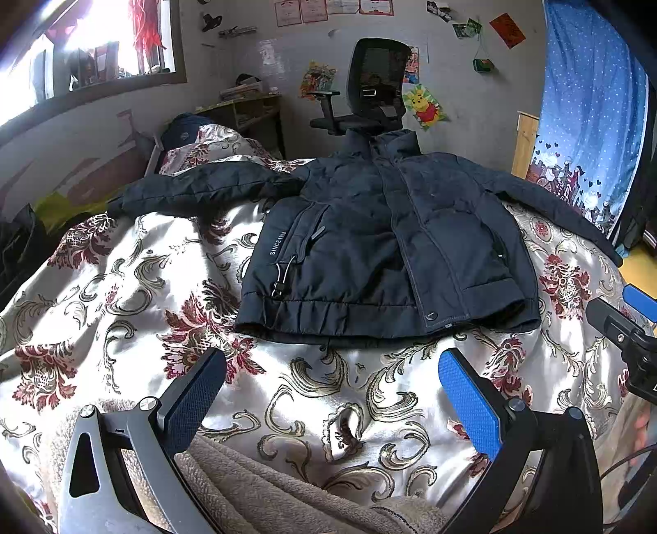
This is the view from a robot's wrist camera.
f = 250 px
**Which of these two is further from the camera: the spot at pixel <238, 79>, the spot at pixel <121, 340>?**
The spot at pixel <238, 79>

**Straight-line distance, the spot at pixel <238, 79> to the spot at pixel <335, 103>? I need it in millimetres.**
Roughly 827 millimetres

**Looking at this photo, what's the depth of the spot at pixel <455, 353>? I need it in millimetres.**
Roughly 98 millimetres

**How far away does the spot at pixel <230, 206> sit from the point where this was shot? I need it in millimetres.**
Roughly 464 millimetres

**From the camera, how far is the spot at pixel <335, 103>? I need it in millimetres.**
Roughly 1713 millimetres

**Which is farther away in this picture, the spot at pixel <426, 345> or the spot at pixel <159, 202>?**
The spot at pixel <159, 202>

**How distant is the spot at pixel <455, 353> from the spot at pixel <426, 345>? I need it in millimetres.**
Roughly 185 millimetres

